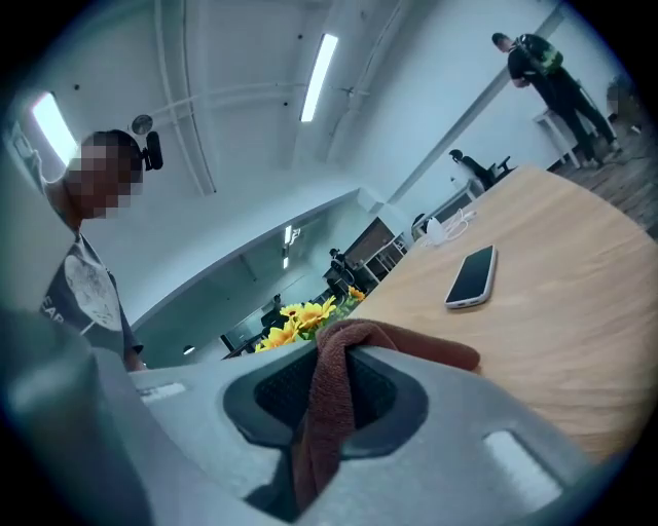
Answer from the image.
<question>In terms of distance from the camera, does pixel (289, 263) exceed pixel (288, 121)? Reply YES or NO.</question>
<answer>YES</answer>
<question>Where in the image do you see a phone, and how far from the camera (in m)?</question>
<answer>(470, 276), 0.2m</answer>
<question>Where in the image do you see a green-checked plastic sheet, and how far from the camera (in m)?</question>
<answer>green-checked plastic sheet not found</answer>
